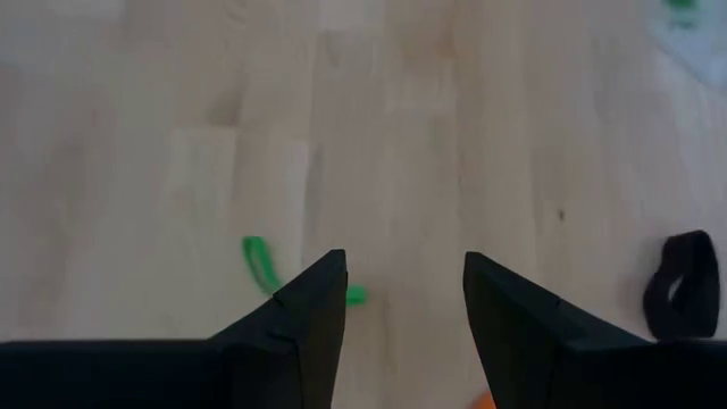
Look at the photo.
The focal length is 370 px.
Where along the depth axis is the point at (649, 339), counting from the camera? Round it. I'd estimate 19 cm.
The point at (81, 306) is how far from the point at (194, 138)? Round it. approx 11 cm
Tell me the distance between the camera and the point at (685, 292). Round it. About 19 cm from the camera.
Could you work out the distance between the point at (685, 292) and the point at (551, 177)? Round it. Around 9 cm, point to point.
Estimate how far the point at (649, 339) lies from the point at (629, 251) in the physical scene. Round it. It comes to 5 cm.
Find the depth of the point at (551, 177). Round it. The depth is 21 cm.
